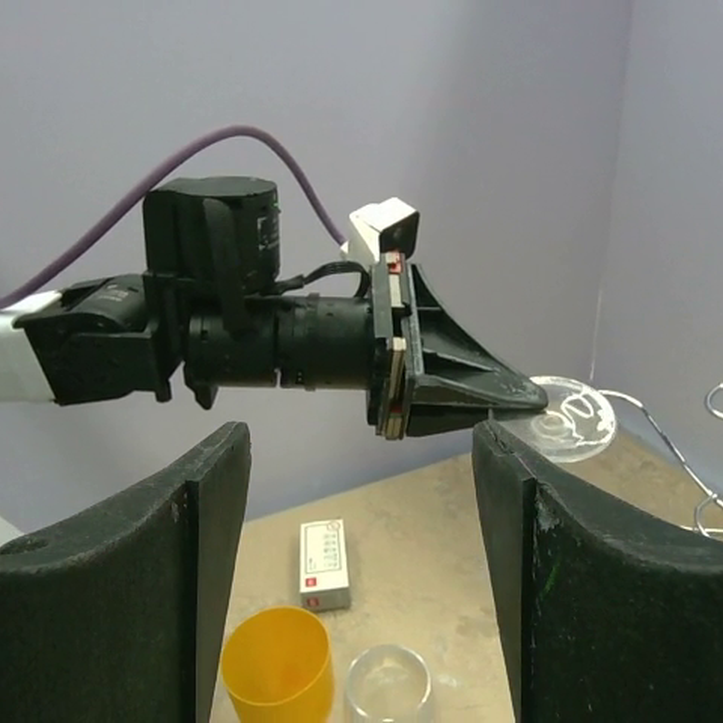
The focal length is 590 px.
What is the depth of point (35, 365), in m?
0.344
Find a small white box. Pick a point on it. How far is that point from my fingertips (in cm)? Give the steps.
Where the fingertips would meet: at (360, 432), depth ~ 15.0 cm
Small white box: at (326, 561), depth ~ 69.6 cm
Ahead = object depth - fingertip depth = 69.6 - 15.0 = 54.6 cm
Right of the fingertips ~ -4.5 cm
Down from the fingertips ~ 21.0 cm
Total distance = sqrt(ahead**2 + right**2 + down**2) = sqrt(54.6**2 + (-4.5)**2 + 21.0**2) = 58.7 cm
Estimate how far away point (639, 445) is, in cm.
90.6
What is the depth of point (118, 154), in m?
0.636
